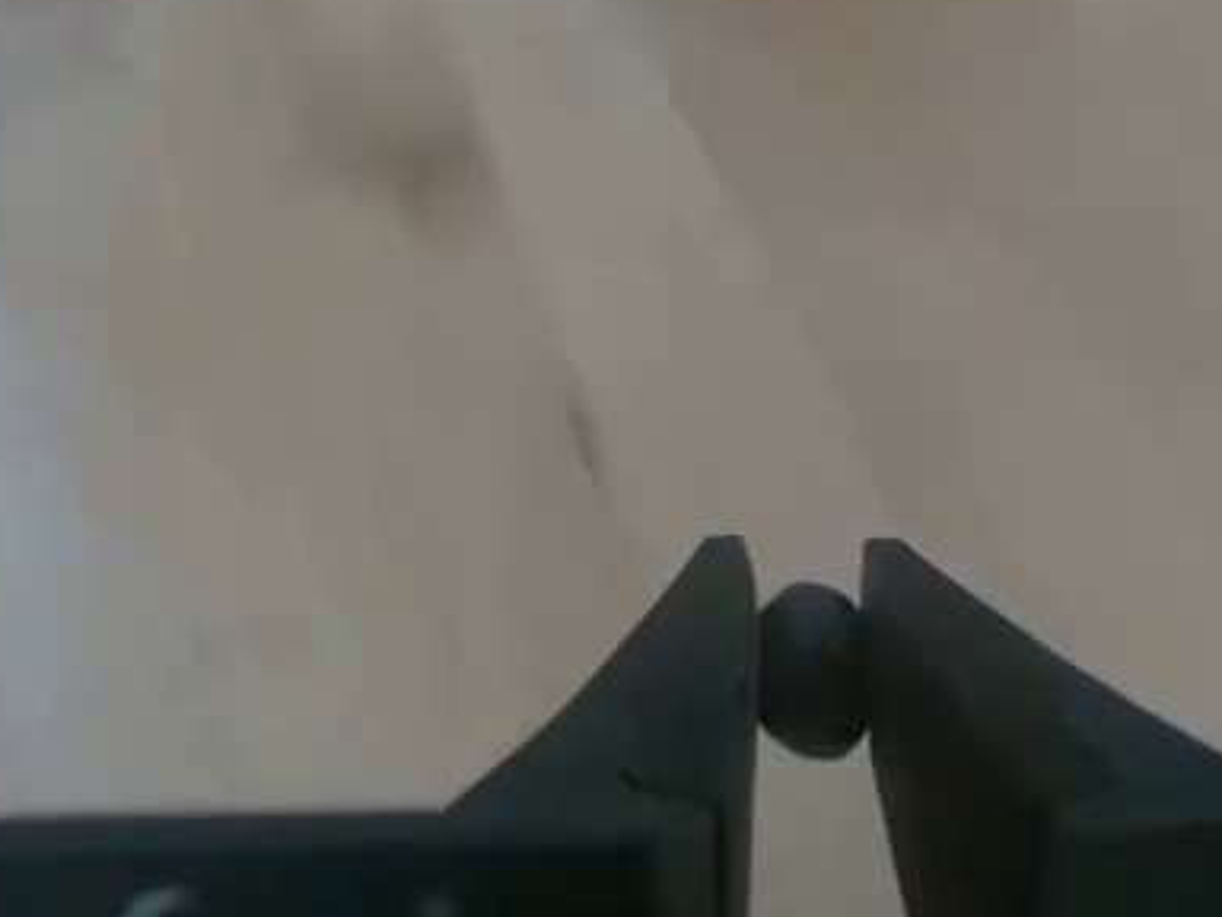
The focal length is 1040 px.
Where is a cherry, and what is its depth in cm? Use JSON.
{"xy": [809, 667], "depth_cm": 9.7}
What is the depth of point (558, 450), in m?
0.215
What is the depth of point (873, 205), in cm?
22.6
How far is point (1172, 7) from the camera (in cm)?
23.3
